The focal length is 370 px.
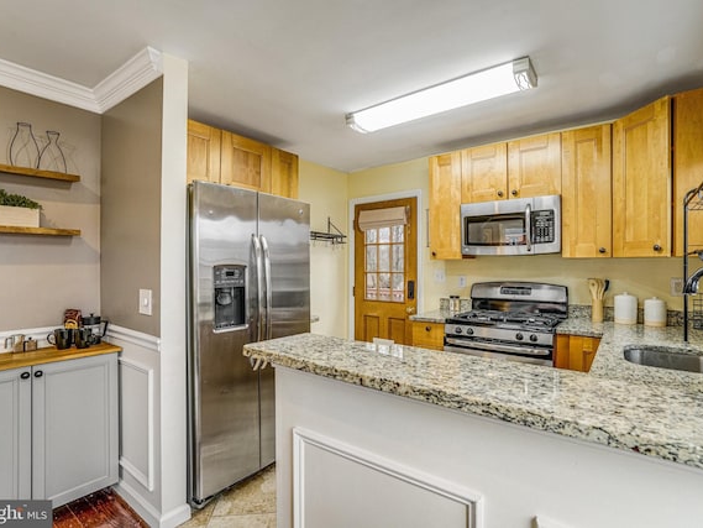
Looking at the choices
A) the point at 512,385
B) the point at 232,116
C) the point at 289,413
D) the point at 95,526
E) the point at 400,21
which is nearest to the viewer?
the point at 512,385

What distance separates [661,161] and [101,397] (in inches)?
145

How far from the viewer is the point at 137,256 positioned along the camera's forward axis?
214cm

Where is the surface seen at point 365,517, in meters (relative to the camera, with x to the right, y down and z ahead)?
(0.04, 0.69, 1.00)

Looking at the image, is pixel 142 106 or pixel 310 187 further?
pixel 310 187

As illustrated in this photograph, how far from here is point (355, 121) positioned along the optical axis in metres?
2.72

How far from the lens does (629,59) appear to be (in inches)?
76.5

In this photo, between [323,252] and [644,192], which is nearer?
[644,192]

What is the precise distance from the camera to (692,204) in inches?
83.9

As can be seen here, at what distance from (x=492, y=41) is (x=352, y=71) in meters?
0.76

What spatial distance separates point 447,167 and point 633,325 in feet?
6.11

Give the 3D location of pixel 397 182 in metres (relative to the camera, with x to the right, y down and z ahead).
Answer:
(0.50, -0.88, 3.95)

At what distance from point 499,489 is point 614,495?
213mm

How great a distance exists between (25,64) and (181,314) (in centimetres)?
163

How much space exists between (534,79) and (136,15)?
6.63ft

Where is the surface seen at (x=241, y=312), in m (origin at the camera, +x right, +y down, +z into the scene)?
(-0.68, 0.30, 2.32)

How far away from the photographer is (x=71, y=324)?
2.26 m

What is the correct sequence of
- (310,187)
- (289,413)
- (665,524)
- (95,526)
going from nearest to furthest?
1. (665,524)
2. (289,413)
3. (95,526)
4. (310,187)

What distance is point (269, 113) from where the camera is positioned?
8.87 ft

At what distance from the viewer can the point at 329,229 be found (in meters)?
4.15

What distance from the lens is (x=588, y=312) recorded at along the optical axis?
9.44ft

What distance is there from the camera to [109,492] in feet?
7.49
